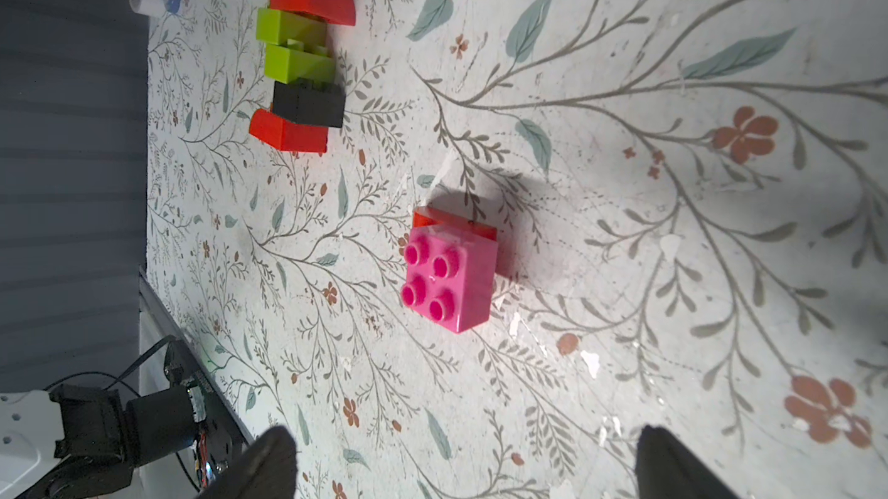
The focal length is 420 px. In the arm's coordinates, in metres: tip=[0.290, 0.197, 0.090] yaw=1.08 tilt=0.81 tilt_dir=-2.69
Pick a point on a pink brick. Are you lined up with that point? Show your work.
Pink brick: at (449, 257)
Spot straight below the gripper: (618, 354)
Gap right in the picture ≈ -0.047 m
Gap up in the picture ≈ 0.034 m
Picture right, in the arm's axes = (cos(yaw), sin(yaw)) = (cos(1.08), sin(1.08)) = (0.471, 0.882)
Picture up, in the arm's axes = (-sin(yaw), cos(yaw)) = (-0.882, 0.471)
Move = gap right × picture right + gap up × picture up = -0.047 × (0.471, 0.882) + 0.034 × (-0.882, 0.471) = (-0.052, -0.025) m
Goal = tip + move = (0.290, 0.197) + (-0.052, -0.025) = (0.238, 0.172) m
Length of the move = √((-0.052)² + (-0.025)²) = 0.058 m
Lined up (within 0.02 m)? 0.058 ≥ 0.02, so no
